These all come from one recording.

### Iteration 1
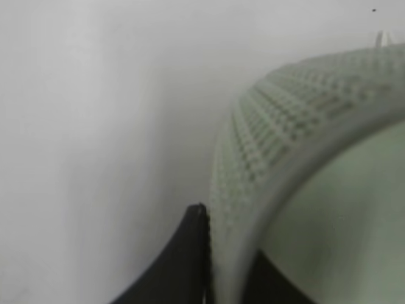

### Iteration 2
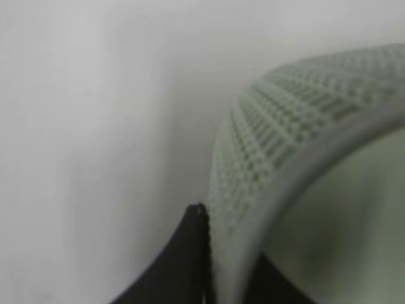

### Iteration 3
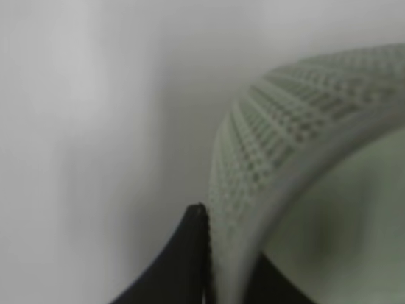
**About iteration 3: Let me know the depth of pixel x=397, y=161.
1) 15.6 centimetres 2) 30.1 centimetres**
1

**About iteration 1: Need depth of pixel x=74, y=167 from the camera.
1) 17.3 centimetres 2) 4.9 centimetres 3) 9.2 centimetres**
1

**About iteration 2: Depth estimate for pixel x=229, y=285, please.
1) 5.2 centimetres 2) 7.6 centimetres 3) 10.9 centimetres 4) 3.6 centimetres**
2

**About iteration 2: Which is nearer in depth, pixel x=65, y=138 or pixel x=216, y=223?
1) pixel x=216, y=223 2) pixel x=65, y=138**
1

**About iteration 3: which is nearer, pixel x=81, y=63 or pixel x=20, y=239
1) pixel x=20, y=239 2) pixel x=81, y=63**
2

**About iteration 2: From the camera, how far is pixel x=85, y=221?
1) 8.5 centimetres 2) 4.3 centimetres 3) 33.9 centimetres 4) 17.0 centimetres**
4

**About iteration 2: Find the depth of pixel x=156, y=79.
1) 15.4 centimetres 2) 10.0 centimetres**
1

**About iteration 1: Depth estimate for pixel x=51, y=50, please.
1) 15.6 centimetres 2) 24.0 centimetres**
1

